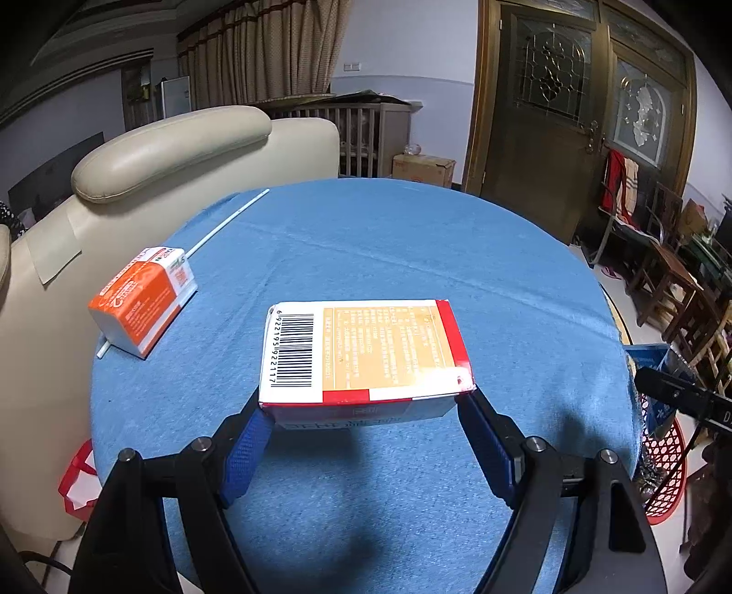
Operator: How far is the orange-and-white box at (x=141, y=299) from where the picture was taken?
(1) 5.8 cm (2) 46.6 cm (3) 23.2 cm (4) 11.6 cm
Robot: (3)
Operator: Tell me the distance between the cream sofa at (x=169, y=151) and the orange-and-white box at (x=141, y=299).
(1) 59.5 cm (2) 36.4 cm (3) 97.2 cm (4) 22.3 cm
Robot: (2)
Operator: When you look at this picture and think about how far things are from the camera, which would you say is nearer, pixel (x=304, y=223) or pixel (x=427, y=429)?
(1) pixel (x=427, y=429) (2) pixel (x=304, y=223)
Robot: (1)
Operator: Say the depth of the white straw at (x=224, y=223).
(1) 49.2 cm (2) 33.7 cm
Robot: (1)
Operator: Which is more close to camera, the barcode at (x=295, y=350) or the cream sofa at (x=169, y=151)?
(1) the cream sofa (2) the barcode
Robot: (2)
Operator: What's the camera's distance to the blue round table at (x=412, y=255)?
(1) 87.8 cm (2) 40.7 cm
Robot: (2)
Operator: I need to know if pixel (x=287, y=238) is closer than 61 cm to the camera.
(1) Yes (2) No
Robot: (1)
